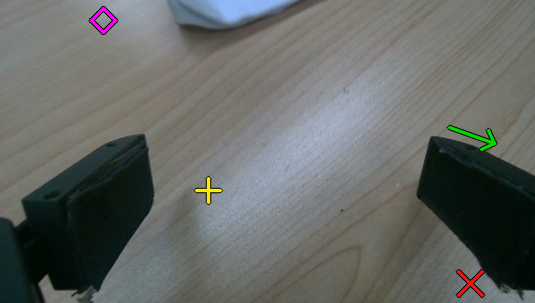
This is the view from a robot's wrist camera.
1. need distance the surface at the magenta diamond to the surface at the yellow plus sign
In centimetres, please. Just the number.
12.6
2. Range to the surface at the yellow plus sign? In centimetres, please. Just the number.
11.8
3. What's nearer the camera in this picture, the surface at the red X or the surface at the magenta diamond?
surface at the red X
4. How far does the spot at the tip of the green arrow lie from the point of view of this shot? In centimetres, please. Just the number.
12.4
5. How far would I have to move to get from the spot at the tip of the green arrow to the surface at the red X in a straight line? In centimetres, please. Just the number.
6.5
